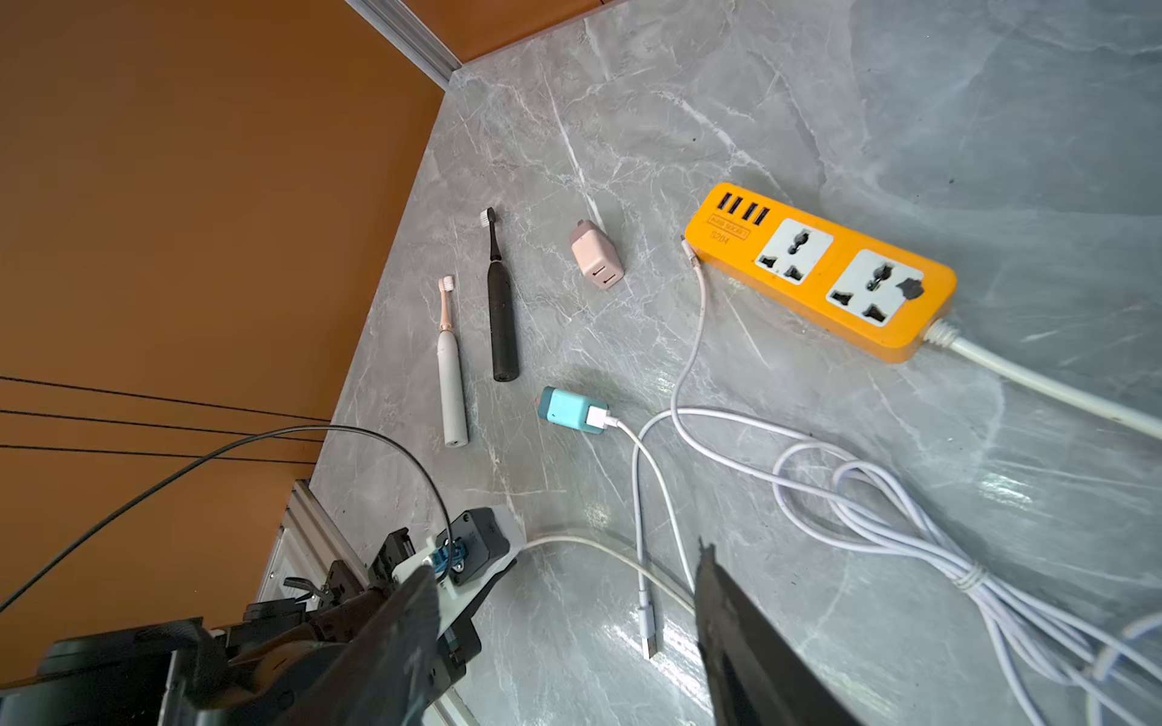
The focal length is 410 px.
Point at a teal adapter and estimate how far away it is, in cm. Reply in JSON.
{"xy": [563, 406], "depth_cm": 34.6}
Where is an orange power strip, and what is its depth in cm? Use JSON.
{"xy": [865, 288], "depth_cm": 23.3}
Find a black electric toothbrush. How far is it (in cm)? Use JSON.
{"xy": [506, 369], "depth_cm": 42.0}
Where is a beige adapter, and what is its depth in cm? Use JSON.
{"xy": [595, 253], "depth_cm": 35.1}
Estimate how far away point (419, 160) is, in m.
0.739
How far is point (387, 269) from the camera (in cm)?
67.7
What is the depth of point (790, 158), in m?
0.309
